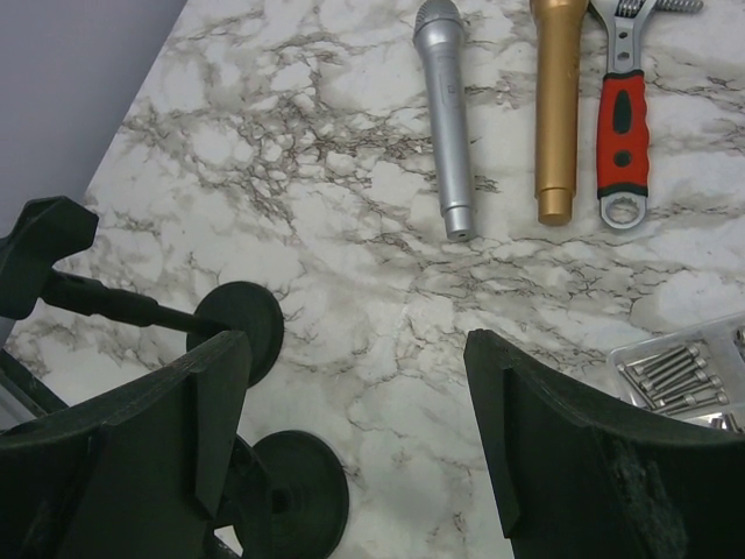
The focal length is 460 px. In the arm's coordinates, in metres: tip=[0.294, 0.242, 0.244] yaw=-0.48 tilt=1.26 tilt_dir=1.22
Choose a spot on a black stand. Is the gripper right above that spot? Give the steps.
Black stand: pixel (55, 227)
Where the gripper would land: (485, 403)
Offset right in the image ≈ -0.198 m
Offset up in the image ≈ 0.090 m
Image right, in the arm's axes = (cos(yaw), sin(yaw)) = (cos(-0.48), sin(-0.48)) = (0.887, -0.462)
Image up, in the arm's axes = (-sin(yaw), cos(yaw)) = (0.462, 0.887)
Move = offset right * image right + offset up * image up = -0.198 * (0.887, -0.462) + 0.090 * (0.462, 0.887) = (-0.134, 0.171) m
New position = tip + move = (0.294, 0.242) + (-0.134, 0.171) = (0.160, 0.413) m
Length of the move = sqrt((-0.134)^2 + 0.171^2) = 0.217 m
Lined up (within 0.02 m)? 0.217 >= 0.02, so no
